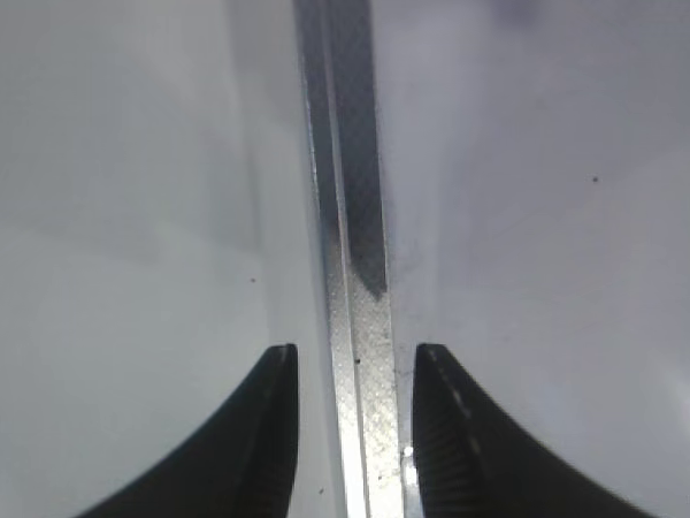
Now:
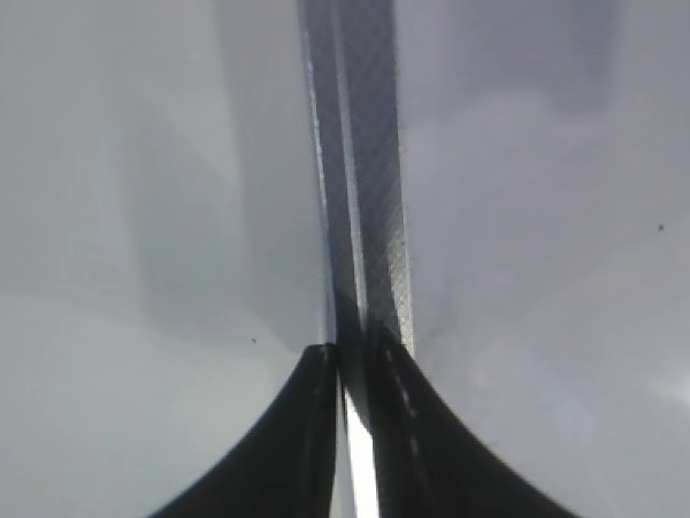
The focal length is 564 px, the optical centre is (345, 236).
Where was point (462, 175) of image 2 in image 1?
[433, 142]
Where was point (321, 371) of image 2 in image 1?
on the gripper
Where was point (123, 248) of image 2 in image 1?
[141, 204]
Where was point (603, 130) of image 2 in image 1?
[552, 104]
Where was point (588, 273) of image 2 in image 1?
[543, 231]
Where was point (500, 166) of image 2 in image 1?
[465, 134]
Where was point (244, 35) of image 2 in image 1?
[248, 21]
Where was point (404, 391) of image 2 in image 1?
on the gripper
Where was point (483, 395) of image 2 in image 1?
[453, 339]
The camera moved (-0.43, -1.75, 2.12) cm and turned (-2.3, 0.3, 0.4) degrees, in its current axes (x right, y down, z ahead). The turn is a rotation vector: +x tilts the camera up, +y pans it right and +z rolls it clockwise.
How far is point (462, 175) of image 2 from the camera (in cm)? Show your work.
In image 1: (433, 142)
Lens distortion: small
Corrected for the turn = (433, 142) rotated by (2.3, -0.3, -0.4) degrees = (430, 118)
Parallax in y = 118 - 175 = -57 px
Pixels from centre = 118 - 236 = -118 px
Depth = (focal length × move down - pixels from centre × move ahead) / parallax = (564 × (-1.75) - (-118) × 2.12) / (-57) = (-987 - (-250.16)) / (-57) = -736.84 / (-57) = 12.9 cm
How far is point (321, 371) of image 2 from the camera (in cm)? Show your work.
In image 1: it moves with the camera, so can't triangulate
Depth by eye ≈ 10.1 cm
